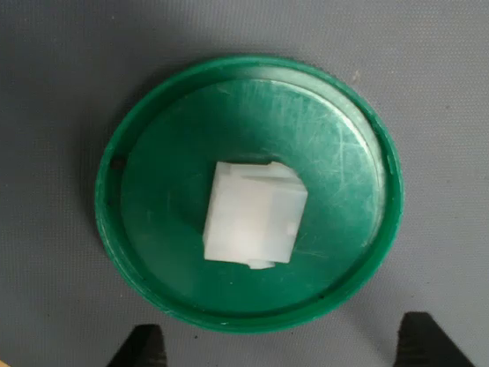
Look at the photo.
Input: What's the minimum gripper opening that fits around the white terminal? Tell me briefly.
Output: I'd estimate 27 mm.
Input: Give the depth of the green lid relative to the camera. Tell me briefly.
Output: It's about 164 mm away.
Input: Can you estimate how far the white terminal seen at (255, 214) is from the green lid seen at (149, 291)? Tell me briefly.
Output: Close to 43 mm.
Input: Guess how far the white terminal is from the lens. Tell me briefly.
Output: The depth is 149 mm.
